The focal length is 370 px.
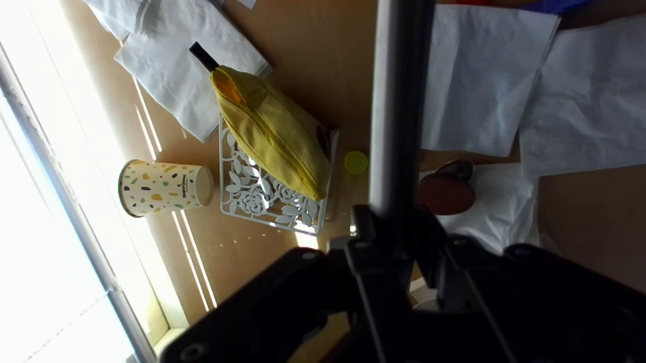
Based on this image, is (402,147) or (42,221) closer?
(402,147)

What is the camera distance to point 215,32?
0.47 m

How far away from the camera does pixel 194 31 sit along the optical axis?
48.1cm

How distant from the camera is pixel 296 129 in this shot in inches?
17.05

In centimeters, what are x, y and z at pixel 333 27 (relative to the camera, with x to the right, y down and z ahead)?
(0.9, -18.8, 44.4)

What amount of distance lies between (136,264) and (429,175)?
0.55 m

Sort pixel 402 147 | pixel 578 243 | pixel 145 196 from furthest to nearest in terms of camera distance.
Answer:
1. pixel 145 196
2. pixel 578 243
3. pixel 402 147

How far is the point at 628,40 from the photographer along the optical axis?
38.2 cm

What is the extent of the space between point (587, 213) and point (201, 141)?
528mm

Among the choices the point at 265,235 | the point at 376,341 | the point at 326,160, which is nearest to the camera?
the point at 376,341

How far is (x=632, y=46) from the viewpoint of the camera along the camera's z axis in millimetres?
383

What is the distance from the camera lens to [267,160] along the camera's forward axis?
44.7 centimetres

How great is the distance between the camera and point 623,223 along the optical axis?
451mm

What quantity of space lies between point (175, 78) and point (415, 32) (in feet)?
1.52

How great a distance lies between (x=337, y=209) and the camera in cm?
54.3

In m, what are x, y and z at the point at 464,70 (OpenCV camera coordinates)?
(0.158, -0.130, 0.422)

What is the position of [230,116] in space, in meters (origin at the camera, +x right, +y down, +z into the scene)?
(-0.116, -0.083, 0.453)

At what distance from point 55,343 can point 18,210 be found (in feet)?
0.67

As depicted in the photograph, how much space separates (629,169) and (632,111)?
67 mm

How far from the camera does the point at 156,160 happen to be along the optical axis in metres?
0.59

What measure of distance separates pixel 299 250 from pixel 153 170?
0.48m

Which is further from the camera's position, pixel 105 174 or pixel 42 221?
pixel 105 174

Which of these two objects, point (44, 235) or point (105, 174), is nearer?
point (44, 235)
